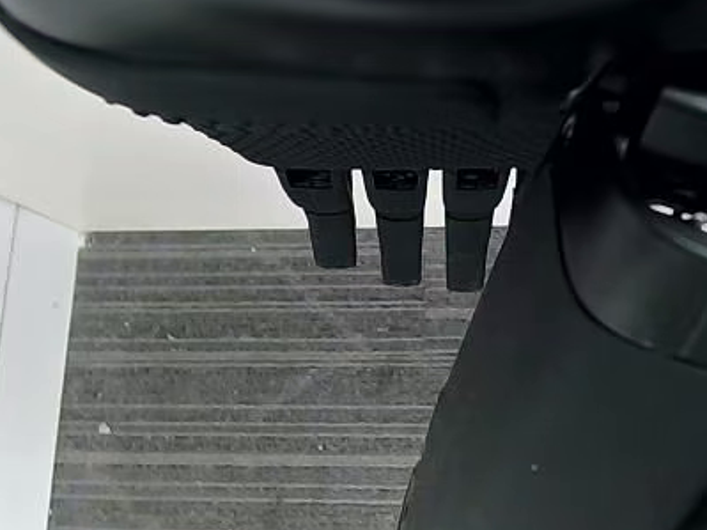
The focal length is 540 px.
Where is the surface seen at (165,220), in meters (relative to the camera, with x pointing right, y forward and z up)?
(-0.205, 0.647, 0.049)

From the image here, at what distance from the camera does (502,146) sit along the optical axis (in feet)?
0.23

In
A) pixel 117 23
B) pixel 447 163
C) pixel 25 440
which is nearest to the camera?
pixel 117 23

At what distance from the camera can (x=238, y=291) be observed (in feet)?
2.10

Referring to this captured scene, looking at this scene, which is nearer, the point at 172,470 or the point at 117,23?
the point at 117,23

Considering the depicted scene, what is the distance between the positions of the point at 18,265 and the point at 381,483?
43.3 cm

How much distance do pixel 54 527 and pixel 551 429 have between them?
0.71 m

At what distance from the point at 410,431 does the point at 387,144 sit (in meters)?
0.53

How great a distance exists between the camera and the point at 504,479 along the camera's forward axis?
6.9 cm

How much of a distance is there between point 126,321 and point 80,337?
0.06m

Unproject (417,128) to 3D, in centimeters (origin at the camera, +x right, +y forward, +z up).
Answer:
(0.8, 6.8, 1.7)

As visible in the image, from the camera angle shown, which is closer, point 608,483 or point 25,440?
point 608,483

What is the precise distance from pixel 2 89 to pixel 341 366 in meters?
0.37

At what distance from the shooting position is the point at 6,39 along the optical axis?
33.5cm

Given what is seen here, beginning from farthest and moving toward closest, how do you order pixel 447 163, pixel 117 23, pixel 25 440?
pixel 25 440
pixel 447 163
pixel 117 23

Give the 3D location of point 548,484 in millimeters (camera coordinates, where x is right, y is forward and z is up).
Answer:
(25, 65, -28)

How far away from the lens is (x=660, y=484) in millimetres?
59

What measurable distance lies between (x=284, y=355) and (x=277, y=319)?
0.04 meters

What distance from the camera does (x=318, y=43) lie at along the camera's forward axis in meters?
0.06

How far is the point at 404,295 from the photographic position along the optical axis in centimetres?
59.5

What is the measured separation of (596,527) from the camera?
0.215 feet

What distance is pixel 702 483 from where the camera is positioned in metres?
0.06

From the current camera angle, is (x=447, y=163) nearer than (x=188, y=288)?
Yes
